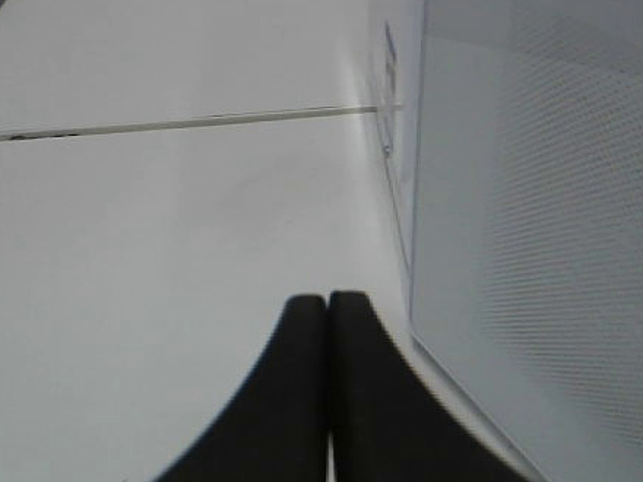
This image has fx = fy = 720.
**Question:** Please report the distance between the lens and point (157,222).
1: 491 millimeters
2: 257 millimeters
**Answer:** 1

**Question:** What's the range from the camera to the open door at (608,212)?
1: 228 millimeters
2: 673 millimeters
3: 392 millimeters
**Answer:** 1

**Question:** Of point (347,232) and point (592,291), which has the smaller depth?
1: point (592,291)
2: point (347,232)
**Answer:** 1

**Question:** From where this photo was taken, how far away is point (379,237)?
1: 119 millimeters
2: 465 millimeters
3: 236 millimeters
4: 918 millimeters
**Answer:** 2

